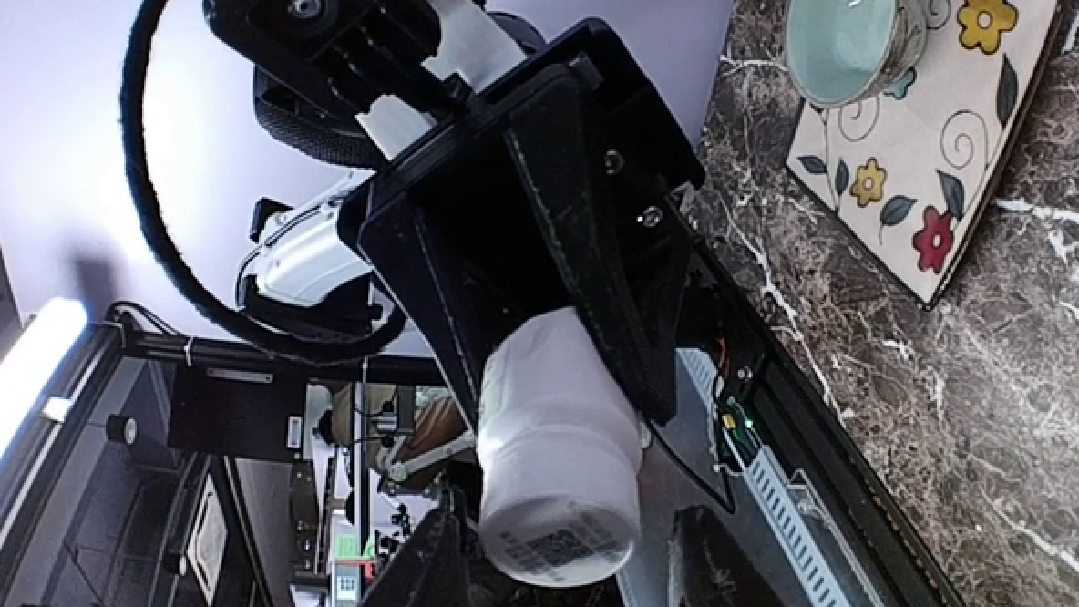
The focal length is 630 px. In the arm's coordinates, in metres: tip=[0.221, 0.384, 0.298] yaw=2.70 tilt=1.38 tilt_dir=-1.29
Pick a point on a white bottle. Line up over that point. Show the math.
White bottle: at (556, 418)
Where the gripper would land: (568, 535)
Error right in the image ≈ 0.003 m
Error up in the image ≈ 0.020 m
Image right, in the arm's axes = (cos(yaw), sin(yaw)) = (cos(2.70), sin(2.70)) = (-0.904, 0.427)
Image up, in the arm's axes = (-sin(yaw), cos(yaw)) = (-0.427, -0.904)
Move = error right * image right + error up * image up = 0.003 * (-0.904, 0.427) + 0.020 * (-0.427, -0.904) = (-0.011, -0.017) m
Goal = tip + move = (0.221, 0.384) + (-0.011, -0.017) = (0.210, 0.367) m
Distance to move = sqrt((-0.011)^2 + (-0.017)^2) = 0.02025 m
Already lined up (within 0.02 m)? 0.02025 >= 0.02, so no
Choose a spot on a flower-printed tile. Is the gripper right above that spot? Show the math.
Flower-printed tile: at (904, 163)
Where the gripper would land: (568, 535)
Error right in the image ≈ -0.155 m, after correcting for the viewing angle (in raw pixels, the point is right of the landing spot)
Error up in the image ≈ 0.188 m
Image right, in the arm's axes = (cos(yaw), sin(yaw)) = (cos(2.70), sin(2.70)) = (-0.904, 0.427)
Image up, in the arm's axes = (-sin(yaw), cos(yaw)) = (-0.427, -0.904)
Move = error right * image right + error up * image up = -0.155 * (-0.904, 0.427) + 0.188 * (-0.427, -0.904) = (0.060, -0.236) m
Goal = tip + move = (0.221, 0.384) + (0.060, -0.236) = (0.281, 0.148) m
Distance to move = sqrt(0.060^2 + (-0.236)^2) = 0.244 m
Lined up (within 0.02 m)? 0.244 >= 0.02, so no
